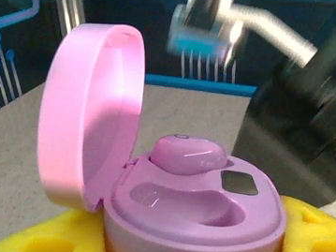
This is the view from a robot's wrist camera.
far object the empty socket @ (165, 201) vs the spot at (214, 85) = the spot at (214, 85)
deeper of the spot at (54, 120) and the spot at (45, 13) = the spot at (45, 13)
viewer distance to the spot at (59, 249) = 2.8 inches
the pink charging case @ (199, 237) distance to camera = 2.4 inches
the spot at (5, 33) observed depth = 26.3 inches
